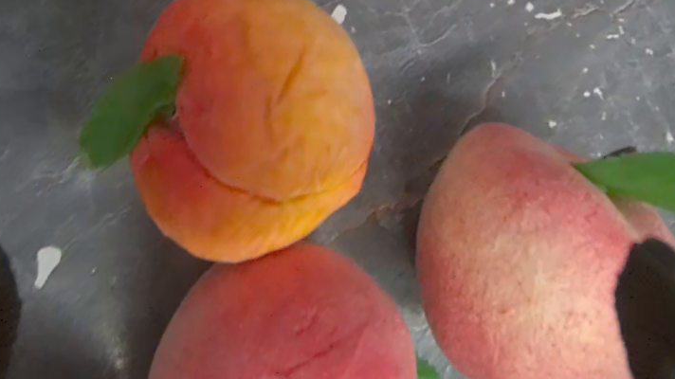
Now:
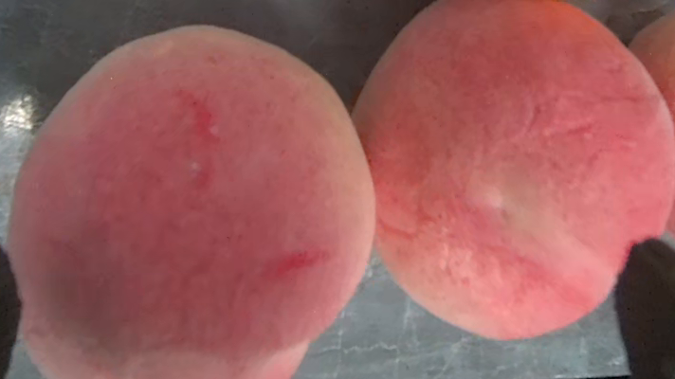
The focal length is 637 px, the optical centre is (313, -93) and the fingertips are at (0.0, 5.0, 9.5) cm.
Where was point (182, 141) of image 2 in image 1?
out of view
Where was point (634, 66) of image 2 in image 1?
[336, 304]
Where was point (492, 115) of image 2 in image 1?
out of view
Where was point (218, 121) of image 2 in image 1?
out of view
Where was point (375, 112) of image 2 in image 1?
out of view
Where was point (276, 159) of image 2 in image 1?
out of view
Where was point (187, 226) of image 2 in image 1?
out of view
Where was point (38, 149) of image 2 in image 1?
out of view
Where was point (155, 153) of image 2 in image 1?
out of view
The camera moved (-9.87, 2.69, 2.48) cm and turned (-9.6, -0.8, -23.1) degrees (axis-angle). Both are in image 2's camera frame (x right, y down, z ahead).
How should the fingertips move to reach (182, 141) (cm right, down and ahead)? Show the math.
In image 1: out of view, so can't triangulate
Estimated depth ≈ 10.9 cm
Right of the camera ≈ -2.2 cm
Down from the camera ≈ 3.7 cm
From the fingertips = (right, down, depth) − fingertips = (-2.2, 3.7, 10.9) − (0.0, 5.0, 9.5) = (-2.2, -1.3, 1.4) cm
Between the fingers? no
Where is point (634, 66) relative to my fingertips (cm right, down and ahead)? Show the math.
In image 1: (336, 304)
Lens distortion: small
With the camera's turn undone = (336, 304) rotated by (9.6, 0.8, 23.1) degrees = (218, 152)
Parallax in x = 218 − 634 = -416 px
Pixels from centre = 218 − 313 = -95 px
Depth = (focal length × move right − pixels from centre × move ahead) ÷ parallax = (637 × (-9.87) − (-95) × 2.48) ÷ (-416) = (-6287.19 − (-235.6)) ÷ (-416) = -6051.59 ÷ (-416) = 14.5 cm
Right of the camera ≈ 7.3 cm
Down from the camera ≈ 3.4 cm
From the fingertips = (right, down, depth) − fingertips = (7.3, 3.4, 14.5) − (0.0, 5.0, 9.5) = (7.3, -1.6, 5.0) cm
Between the fingers? no
